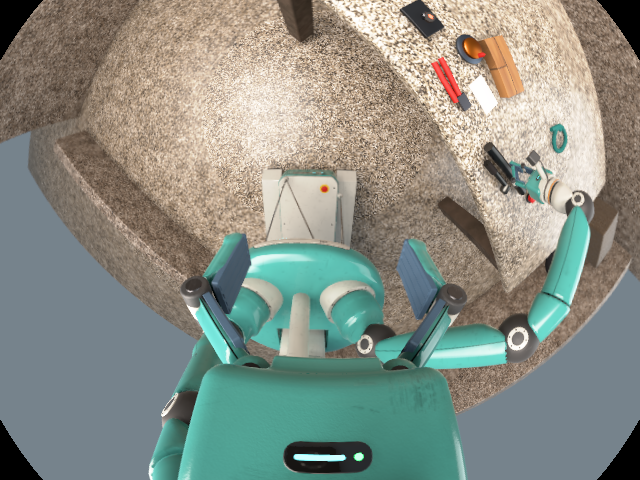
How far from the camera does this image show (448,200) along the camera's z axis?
1271 mm

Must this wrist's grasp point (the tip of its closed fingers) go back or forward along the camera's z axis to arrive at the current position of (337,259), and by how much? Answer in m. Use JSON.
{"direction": "forward", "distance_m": 0.441}

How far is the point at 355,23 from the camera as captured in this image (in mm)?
304

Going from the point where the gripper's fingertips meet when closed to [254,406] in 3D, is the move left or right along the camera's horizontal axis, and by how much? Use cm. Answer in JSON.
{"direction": "left", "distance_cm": 1.9}

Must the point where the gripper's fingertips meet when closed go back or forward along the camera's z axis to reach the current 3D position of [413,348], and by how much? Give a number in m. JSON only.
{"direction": "back", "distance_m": 0.065}

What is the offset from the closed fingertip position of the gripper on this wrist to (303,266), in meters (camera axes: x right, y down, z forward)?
(-0.047, 0.063, 0.442)

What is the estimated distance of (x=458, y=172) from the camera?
1.223 m

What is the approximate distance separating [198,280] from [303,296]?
542 millimetres

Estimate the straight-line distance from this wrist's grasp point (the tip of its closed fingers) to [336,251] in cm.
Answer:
45.1

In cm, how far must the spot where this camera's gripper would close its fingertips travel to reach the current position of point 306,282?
48.3

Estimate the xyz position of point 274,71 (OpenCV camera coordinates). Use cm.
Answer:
(-24.5, -90.7, 93.2)

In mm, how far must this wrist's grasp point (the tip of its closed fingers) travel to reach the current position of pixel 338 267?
454

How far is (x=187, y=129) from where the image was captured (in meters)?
1.065

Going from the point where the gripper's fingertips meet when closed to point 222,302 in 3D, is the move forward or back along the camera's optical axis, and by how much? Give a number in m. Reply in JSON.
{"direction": "back", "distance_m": 0.036}

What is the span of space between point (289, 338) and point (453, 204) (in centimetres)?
125.5

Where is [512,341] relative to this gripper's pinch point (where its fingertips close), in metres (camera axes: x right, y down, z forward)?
(0.317, 0.162, 0.104)

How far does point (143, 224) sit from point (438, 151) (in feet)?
6.401

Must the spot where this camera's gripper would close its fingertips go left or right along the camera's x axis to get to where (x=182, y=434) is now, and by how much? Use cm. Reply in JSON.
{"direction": "left", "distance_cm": 12.9}

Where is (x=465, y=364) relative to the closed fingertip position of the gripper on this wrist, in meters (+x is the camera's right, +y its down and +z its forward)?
(0.266, 0.223, 0.165)

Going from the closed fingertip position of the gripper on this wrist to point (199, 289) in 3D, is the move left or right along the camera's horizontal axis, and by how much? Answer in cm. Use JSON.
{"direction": "left", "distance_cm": 5.7}
